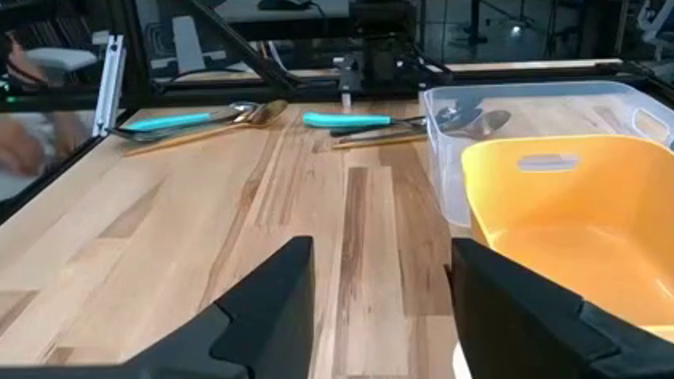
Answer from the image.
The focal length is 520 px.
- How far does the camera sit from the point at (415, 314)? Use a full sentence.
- Relative to the camera, the point at (415, 314) sits at a depth of 346 millimeters.
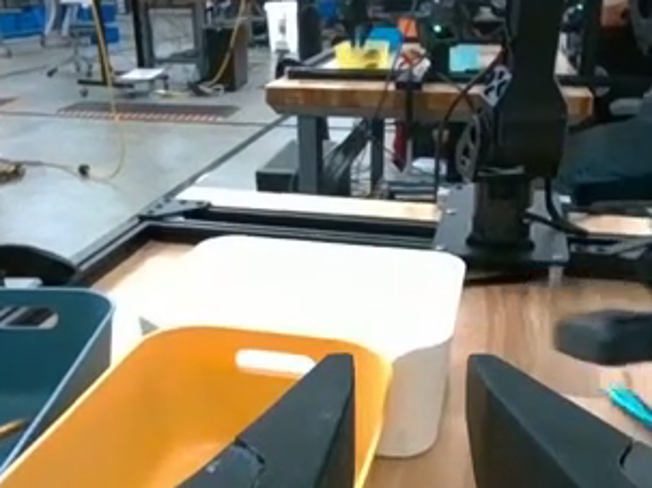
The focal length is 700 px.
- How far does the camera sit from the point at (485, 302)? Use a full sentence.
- Relative to the camera, the point at (485, 302) sits at a depth of 605 millimeters.
